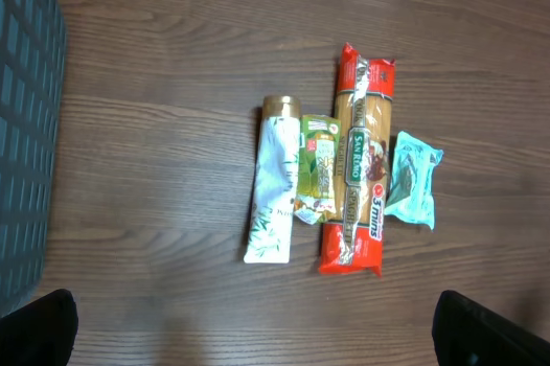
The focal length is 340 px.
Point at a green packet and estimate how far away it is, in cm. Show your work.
Location: (321, 127)
Endpoints: (313, 223), (322, 116)
Size in the image = sqrt((322 - 313)**2 + (223 - 116)**2) = 107 px
Physical size ~ 13.9 cm
Distance from the camera = focal length * physical size / size in the image = 340 * 13.9 / 107 = 44.2 cm
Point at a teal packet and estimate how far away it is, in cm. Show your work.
Location: (409, 205)
Endpoints: (408, 222), (422, 142)
Size in the image = sqrt((422 - 408)**2 + (222 - 142)**2) = 81 px
Physical size ~ 12.1 cm
Distance from the camera = focal length * physical size / size in the image = 340 * 12.1 / 81 = 50.8 cm
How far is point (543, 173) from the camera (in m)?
0.564
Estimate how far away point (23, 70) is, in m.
0.254
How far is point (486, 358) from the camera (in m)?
0.069
